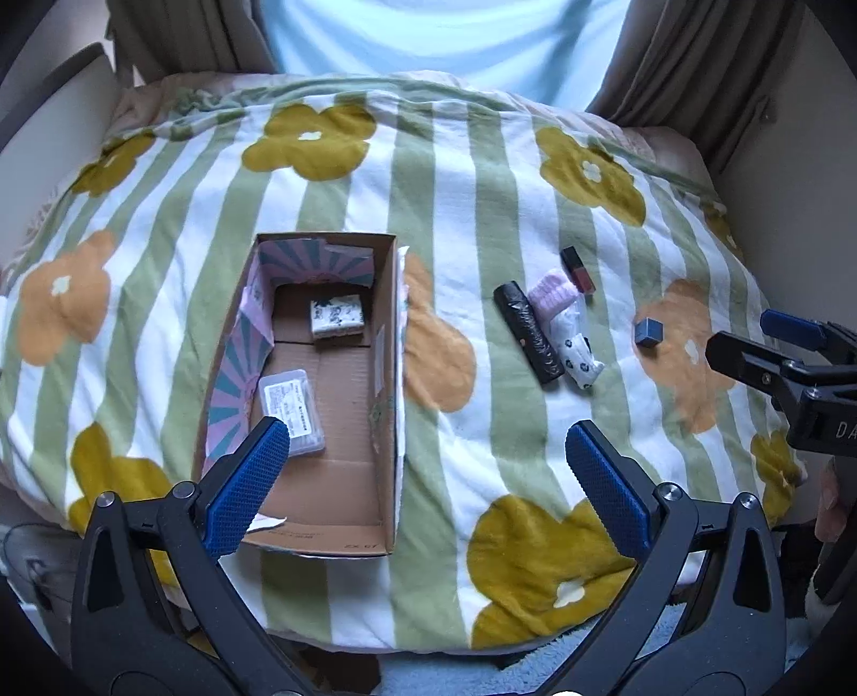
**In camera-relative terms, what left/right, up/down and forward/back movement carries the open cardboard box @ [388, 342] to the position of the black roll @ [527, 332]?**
16.9 centimetres to the right, then 0.8 centimetres up, then 12.5 centimetres forward

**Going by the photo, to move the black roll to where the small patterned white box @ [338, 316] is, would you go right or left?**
left

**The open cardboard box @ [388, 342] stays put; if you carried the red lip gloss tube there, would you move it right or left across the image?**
left

